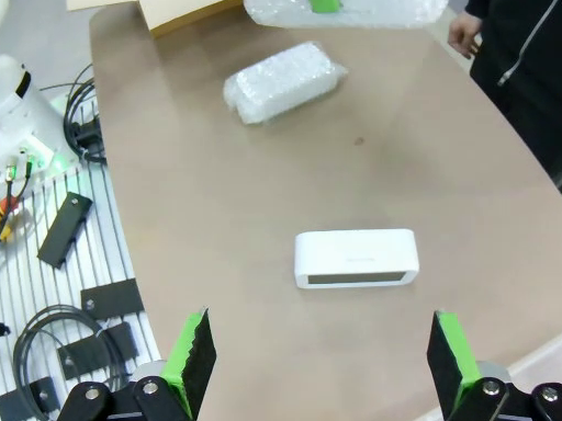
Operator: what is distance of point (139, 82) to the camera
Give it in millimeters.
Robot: around 652 mm
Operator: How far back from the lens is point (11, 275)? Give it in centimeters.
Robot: around 67.3 cm
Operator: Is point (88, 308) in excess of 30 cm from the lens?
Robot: yes
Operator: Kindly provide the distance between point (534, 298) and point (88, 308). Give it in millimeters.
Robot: around 688 mm
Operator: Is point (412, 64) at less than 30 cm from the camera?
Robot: no
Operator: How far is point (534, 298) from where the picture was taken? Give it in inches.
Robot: around 17.2 in
